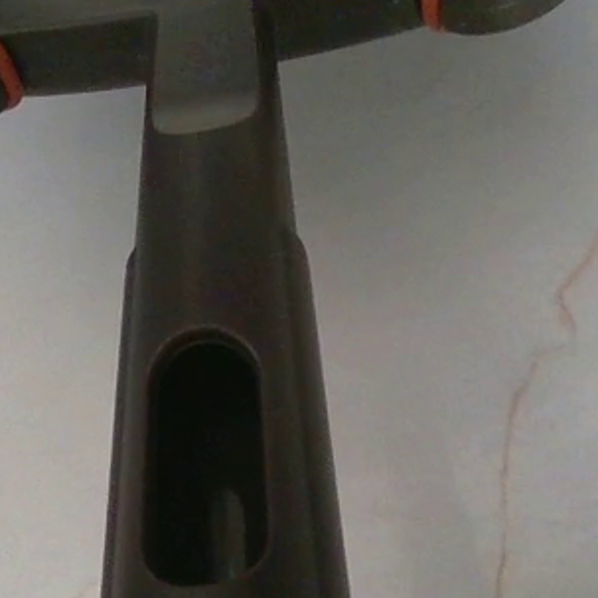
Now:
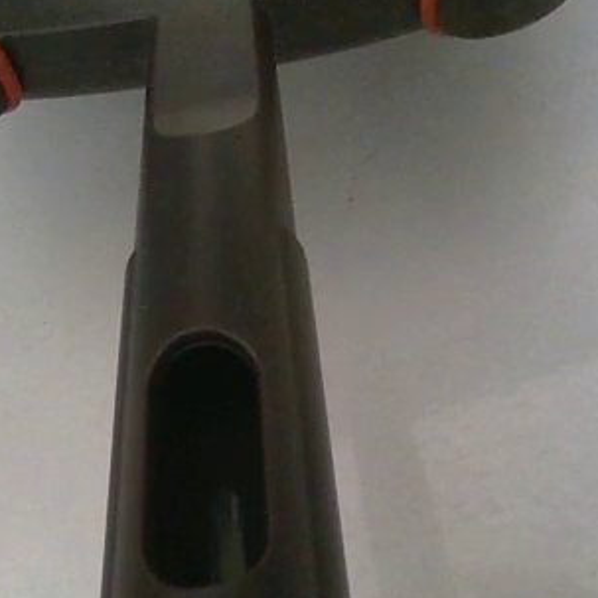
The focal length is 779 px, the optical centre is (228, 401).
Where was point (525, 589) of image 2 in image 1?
[389, 518]
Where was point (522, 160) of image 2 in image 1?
[368, 148]
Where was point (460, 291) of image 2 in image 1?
[322, 266]
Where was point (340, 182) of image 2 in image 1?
hidden
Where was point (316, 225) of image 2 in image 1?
hidden
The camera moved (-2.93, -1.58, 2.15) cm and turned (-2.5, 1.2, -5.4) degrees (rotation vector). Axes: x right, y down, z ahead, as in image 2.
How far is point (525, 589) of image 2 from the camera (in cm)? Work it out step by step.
In image 1: (389, 518)
Lens distortion: small
Without the rotation = (389, 518) rotated by (2.5, -1.2, 5.4) degrees = (361, 497)
Parallax in x = 361 - 525 = -164 px
Pixels from centre = 361 - 228 = 133 px
Depth = (focal length · move right - pixels from centre · move ahead) / parallax = (779 · (-2.93) - 133 · 2.15) / (-164) = (-2282.47 - 285.95) / (-164) = -2568.42 / (-164) = 15.7 cm
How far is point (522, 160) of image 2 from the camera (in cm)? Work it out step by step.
In image 1: (368, 148)
Lens distortion: small
Without the rotation = (368, 148) rotated by (2.5, -1.2, 5.4) degrees = (378, 125)
Parallax in x = 378 - 522 = -144 px
Pixels from centre = 378 - 228 = 150 px
Depth = (focal length · move right - pixels from centre · move ahead) / parallax = (779 · (-2.93) - 150 · 2.15) / (-144) = (-2282.47 - 322.5) / (-144) = -2604.97 / (-144) = 18.1 cm
